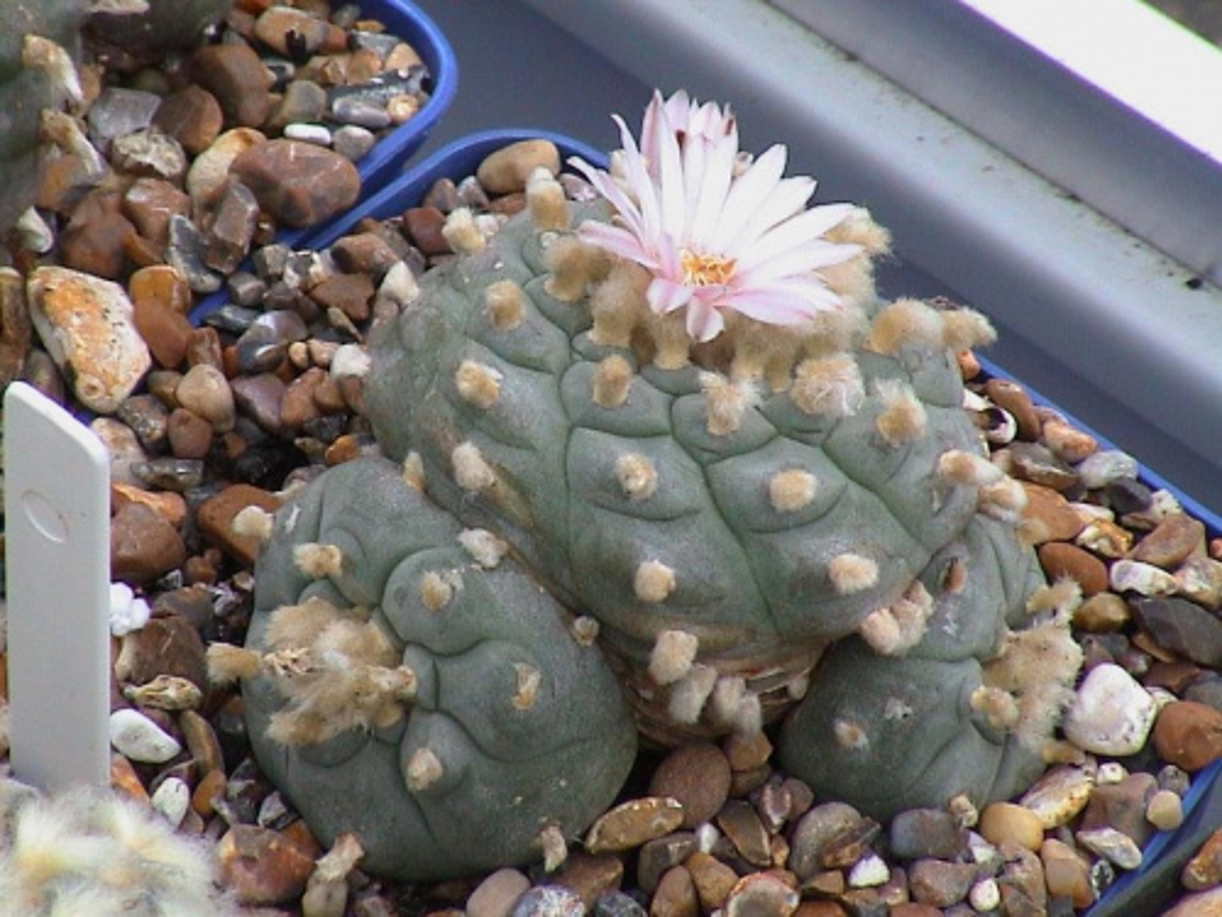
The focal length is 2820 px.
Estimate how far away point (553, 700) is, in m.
0.311
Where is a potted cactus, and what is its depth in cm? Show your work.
Location: (651, 526)
Opposite edges: (218, 666), (973, 424)
Apparent size = sqrt((973 - 218)^2 + (666 - 424)^2) = 793 px
Real size: about 8.8 cm
Distance = focal length * real size / apparent size = 2820 * 8.8 / 793 = 31.3 cm
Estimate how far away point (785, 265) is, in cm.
30.6
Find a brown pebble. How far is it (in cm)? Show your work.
Location: (299, 182)
Opposite edges: (230, 165), (358, 196)
Apparent size = sqrt((358 - 230)^2 + (196 - 165)^2) = 132 px
Real size: about 1.9 cm
Distance = focal length * real size / apparent size = 2820 * 1.9 / 132 = 40.6 cm
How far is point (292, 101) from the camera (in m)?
0.417
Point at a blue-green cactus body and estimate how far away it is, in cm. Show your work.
Location: (724, 529)
Opposite edges: (397, 324), (1037, 739)
Apparent size = sqrt((1037 - 397)^2 + (739 - 324)^2) = 763 px
Real size: about 8.3 cm
Distance = focal length * real size / apparent size = 2820 * 8.3 / 763 = 30.7 cm
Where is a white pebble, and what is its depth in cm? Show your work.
Location: (1110, 712)
Opposite edges: (1101, 754), (1120, 668)
Apparent size = sqrt((1120 - 1101)^2 + (754 - 668)^2) = 88 px
Real size: about 1.1 cm
Distance = focal length * real size / apparent size = 2820 * 1.1 / 88 = 35.3 cm
